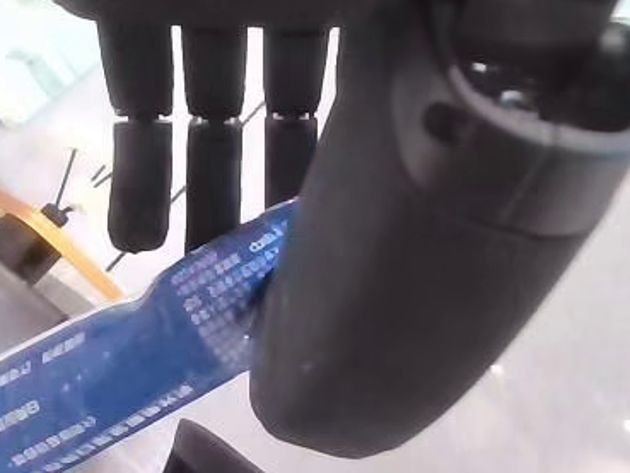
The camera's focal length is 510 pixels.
> Checking: how far is the surface at <373, 472> from the surface at <226, 176>, in cm? Number only.
87.7
> Do you think the surface at <135, 243> or the surface at <373, 472> is closer to the camera?
surface at <135, 243>
> Checking: how far is the surface at <120, 427> from my camera right now, in cm? Number only.
11.7
> please estimate depth for the surface at <226, 176>
Answer in cm. Number only.
13.4
> depth from camera for the surface at <258, 388>
Answer in cm. Number only.
8.8
> Estimate the distance between the camera and the surface at <268, 246>. Answer in cm. Number only.
11.1
> Camera-to-surface at <94, 137> range, in cm? Number only.
61.5
